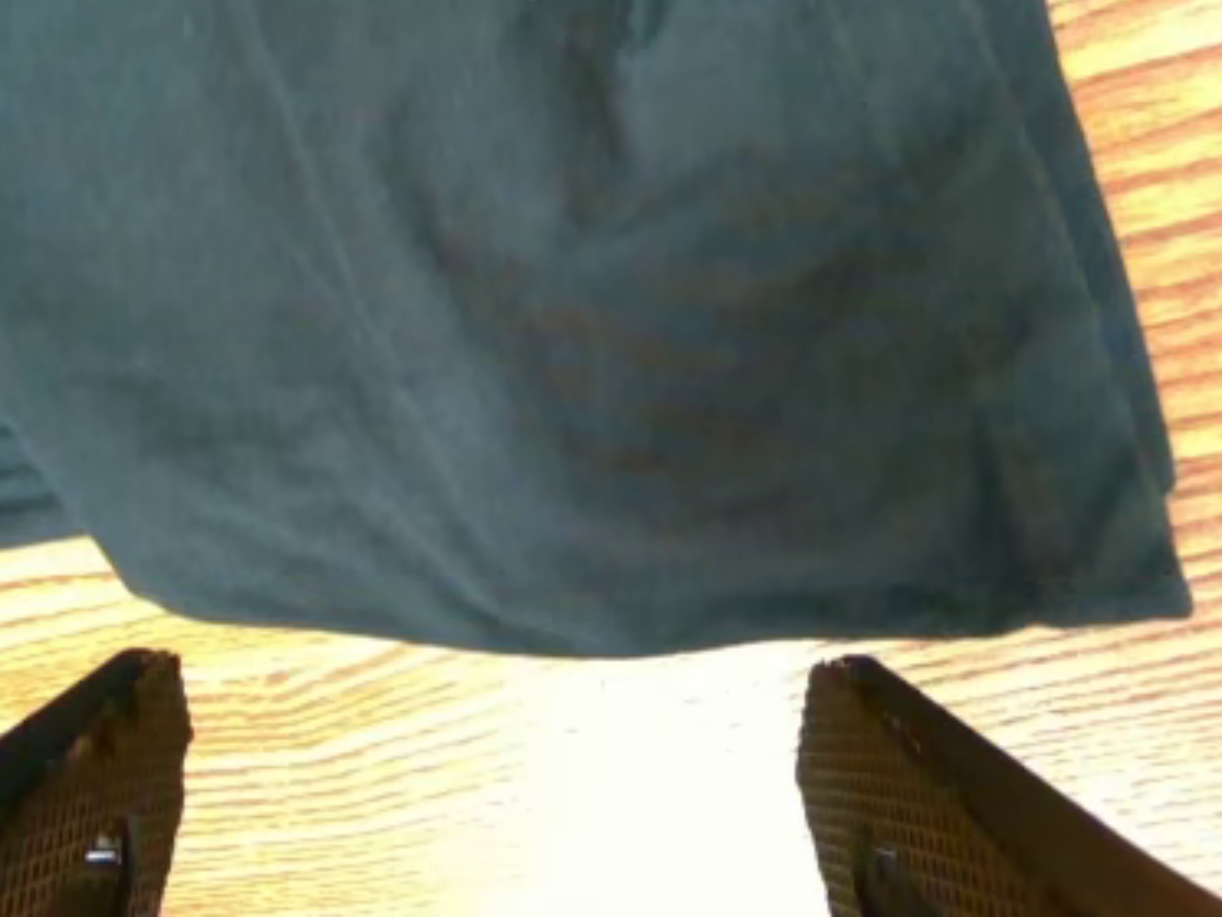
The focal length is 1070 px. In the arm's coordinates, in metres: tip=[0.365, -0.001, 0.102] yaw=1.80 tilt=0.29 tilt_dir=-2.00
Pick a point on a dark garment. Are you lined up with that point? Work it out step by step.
Dark garment: at (320, 159)
Where the gripper would land: (631, 367)
Gap right in the picture ≈ -0.060 m
Gap up in the picture ≈ 0.036 m
Picture right, in the arm's axes = (cos(yaw), sin(yaw)) = (cos(1.80), sin(1.80)) = (-0.227, 0.974)
Picture up, in the arm's axes = (-sin(yaw), cos(yaw)) = (-0.974, -0.227)
Move = gap right × picture right + gap up × picture up = -0.060 × (-0.227, 0.974) + 0.036 × (-0.974, -0.227) = (-0.021, -0.067) m
Target = tip + move = (0.365, -0.001) + (-0.021, -0.067) = (0.344, -0.068) m
Distance to move = √((-0.021)² + (-0.067)²) = 0.070 m
Lined up (within 0.02 m)? 0.070 ≥ 0.02, so no
